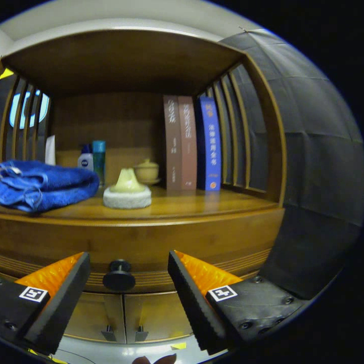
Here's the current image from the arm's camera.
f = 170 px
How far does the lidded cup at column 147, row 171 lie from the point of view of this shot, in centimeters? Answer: approx. 42.7cm
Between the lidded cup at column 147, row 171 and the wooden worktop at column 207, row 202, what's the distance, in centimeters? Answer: approx. 21.4cm
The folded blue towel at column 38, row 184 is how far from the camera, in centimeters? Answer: approx. 16.5cm
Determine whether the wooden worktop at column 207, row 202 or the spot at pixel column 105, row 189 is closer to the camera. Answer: the wooden worktop at column 207, row 202
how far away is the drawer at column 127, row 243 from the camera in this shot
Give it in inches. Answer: approx. 6.8in
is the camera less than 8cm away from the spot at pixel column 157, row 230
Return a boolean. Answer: false
